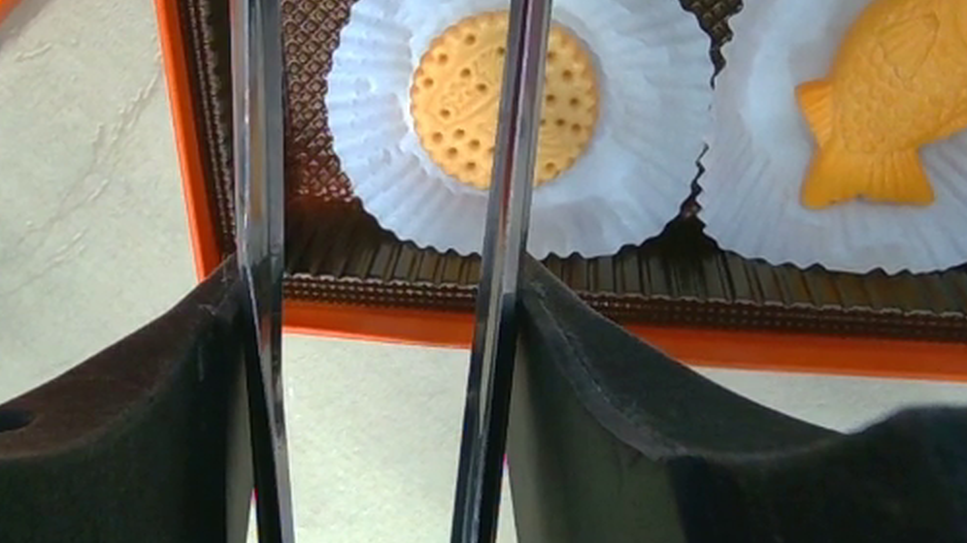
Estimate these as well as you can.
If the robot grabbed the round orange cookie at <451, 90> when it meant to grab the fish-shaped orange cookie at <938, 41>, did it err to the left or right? left
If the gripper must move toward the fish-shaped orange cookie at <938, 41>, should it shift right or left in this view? right
